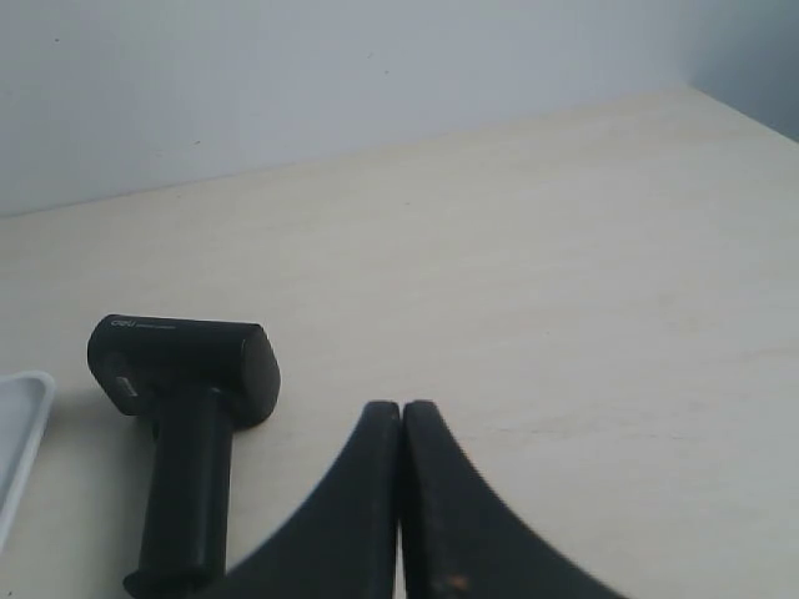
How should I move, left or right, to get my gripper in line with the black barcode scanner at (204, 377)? left
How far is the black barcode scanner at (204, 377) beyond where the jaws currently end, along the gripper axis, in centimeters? around 19.5 centimeters
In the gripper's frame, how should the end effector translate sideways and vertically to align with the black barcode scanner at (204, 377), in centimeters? left by 10.5 centimeters and down by 9.5 centimeters
